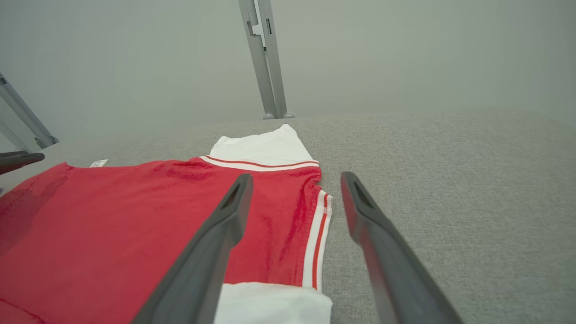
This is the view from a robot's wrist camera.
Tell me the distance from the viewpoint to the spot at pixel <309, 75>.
63.4 cm
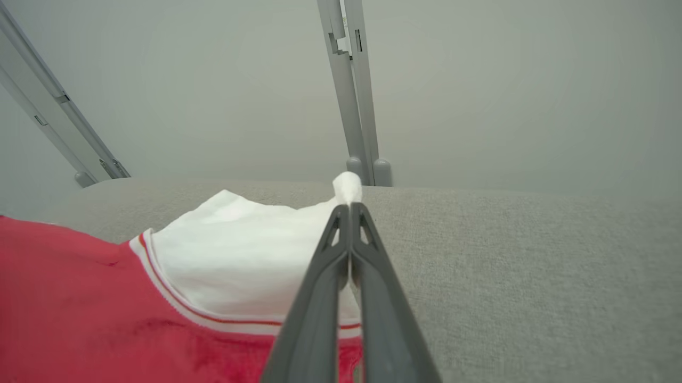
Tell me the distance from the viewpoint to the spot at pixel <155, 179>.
46.1 cm
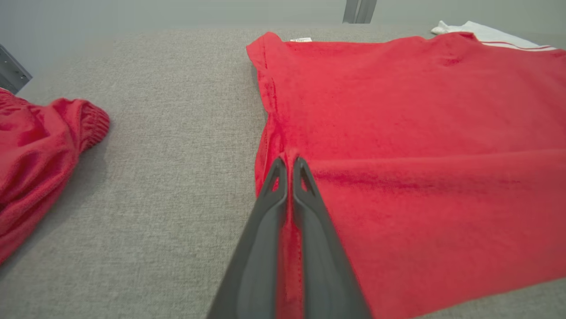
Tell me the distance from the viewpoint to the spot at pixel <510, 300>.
11.2 cm
